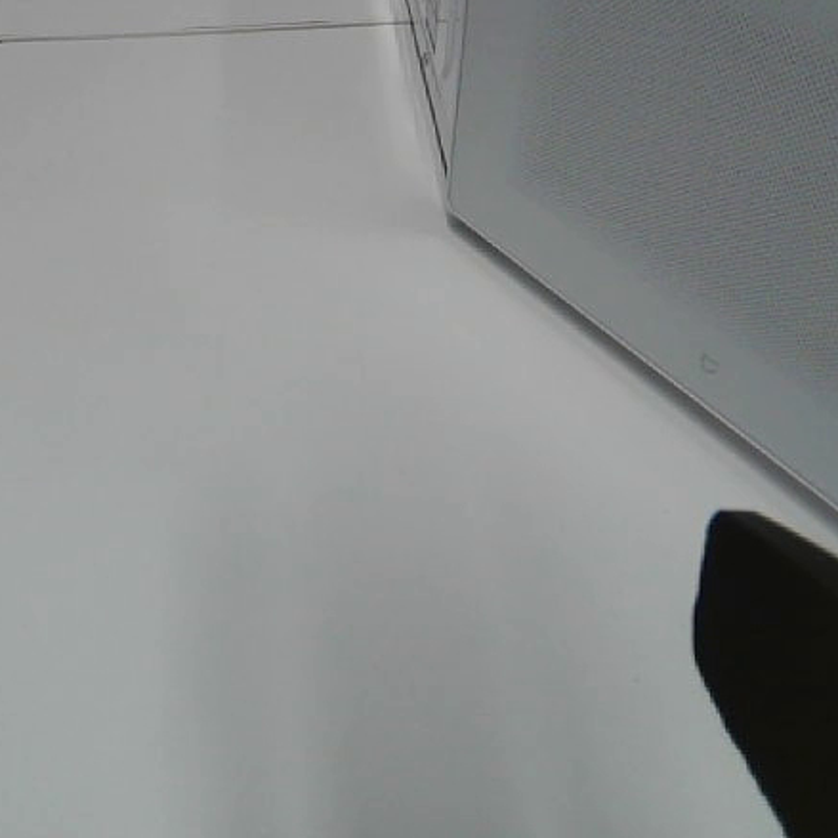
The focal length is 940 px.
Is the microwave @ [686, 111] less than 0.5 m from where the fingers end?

Yes.

